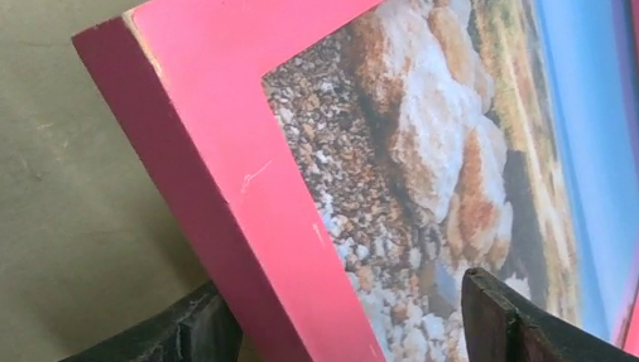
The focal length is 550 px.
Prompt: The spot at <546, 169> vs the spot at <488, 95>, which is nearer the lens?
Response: Comparing the spot at <546, 169> with the spot at <488, 95>, the nearer to the camera is the spot at <488, 95>.

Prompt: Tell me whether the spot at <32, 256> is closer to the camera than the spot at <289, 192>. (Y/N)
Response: N

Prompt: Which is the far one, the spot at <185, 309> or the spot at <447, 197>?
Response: Of the spot at <185, 309> and the spot at <447, 197>, the more distant from the viewpoint is the spot at <447, 197>.

